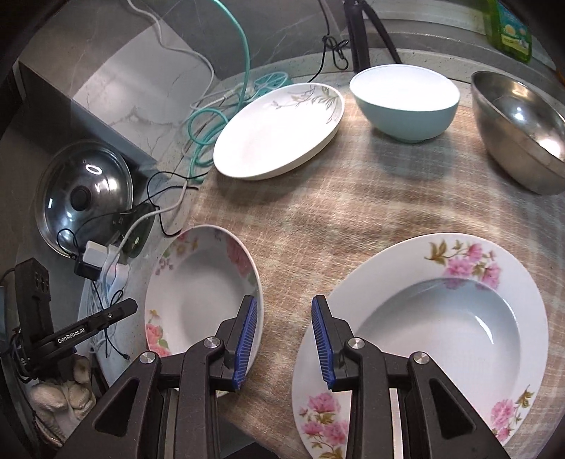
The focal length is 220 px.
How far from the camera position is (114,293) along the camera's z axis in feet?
1.20

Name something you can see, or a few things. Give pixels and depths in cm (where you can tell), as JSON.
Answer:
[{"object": "steel bowl", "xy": [519, 134]}, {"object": "checked cloth", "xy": [371, 211], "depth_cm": 17.5}, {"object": "blue bowl", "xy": [405, 102], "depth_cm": 13.1}, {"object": "smaller flower plate", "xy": [441, 335], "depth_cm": 11.7}, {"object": "plain white plate", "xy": [278, 130], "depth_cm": 27.0}]

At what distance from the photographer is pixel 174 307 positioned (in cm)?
23.9

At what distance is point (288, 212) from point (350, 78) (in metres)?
0.32

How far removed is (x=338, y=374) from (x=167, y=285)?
9.46 inches

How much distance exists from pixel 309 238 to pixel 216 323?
0.13 metres

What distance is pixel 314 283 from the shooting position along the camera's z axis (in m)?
0.18

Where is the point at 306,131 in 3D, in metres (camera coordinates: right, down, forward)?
(0.029, -0.143, 0.246)

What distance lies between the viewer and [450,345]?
110 mm

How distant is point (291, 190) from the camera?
0.22 metres

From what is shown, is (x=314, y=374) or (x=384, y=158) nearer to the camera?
(x=314, y=374)

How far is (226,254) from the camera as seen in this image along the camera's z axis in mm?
205

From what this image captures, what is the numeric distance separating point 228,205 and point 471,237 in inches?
9.89

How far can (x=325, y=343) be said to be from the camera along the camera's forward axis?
3.12 inches

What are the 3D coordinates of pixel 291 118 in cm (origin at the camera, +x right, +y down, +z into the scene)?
(1.1, -17.8, 26.9)

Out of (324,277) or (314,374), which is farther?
(324,277)

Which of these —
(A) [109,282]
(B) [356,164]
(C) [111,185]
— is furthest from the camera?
(C) [111,185]

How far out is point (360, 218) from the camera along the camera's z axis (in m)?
0.18
